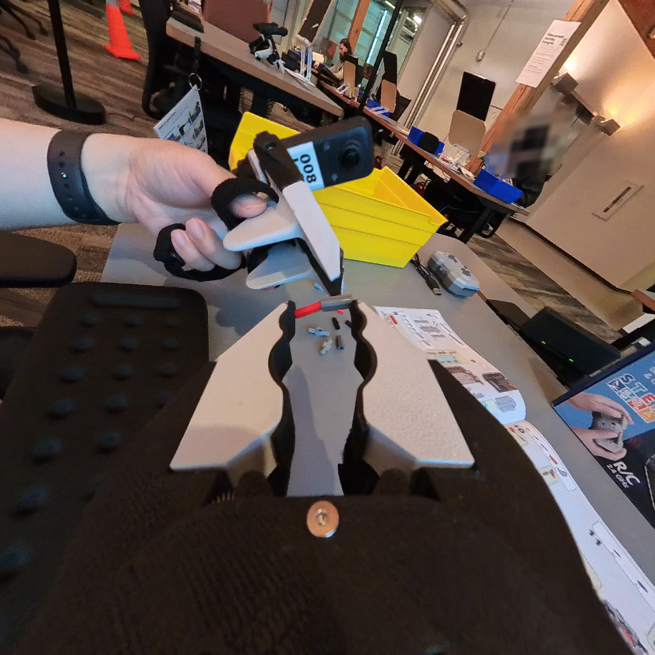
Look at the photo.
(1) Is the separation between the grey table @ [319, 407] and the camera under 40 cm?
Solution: Yes.
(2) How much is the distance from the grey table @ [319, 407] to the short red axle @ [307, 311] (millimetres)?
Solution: About 114 mm.
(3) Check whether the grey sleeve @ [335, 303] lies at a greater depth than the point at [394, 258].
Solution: No.
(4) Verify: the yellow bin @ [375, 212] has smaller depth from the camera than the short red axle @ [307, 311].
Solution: No.
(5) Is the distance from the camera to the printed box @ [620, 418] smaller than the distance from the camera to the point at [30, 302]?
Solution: Yes.
